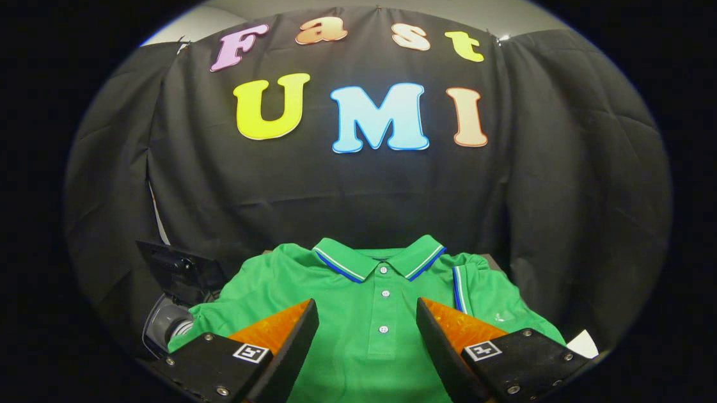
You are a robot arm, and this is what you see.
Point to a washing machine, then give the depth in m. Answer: not in this picture
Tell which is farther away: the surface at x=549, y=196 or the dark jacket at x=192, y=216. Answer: no dark jacket visible
